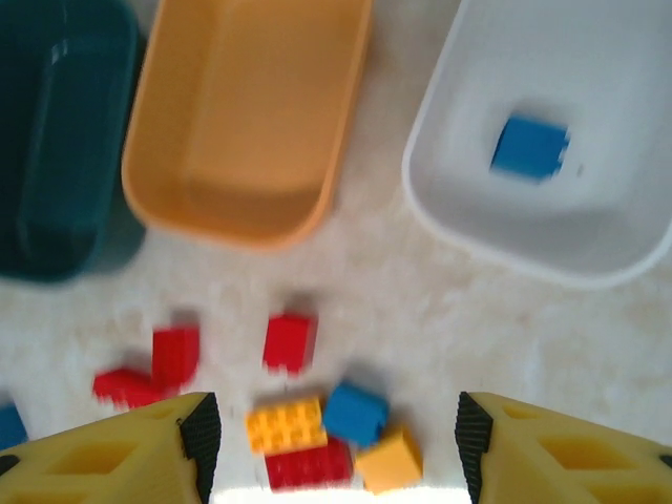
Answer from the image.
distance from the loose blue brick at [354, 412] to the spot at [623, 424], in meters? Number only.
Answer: 0.190
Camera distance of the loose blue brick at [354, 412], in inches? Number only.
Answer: 11.7
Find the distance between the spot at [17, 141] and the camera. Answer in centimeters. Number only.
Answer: 38.9
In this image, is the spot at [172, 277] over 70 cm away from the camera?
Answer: no
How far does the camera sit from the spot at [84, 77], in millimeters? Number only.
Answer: 398
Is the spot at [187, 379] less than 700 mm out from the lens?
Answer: yes
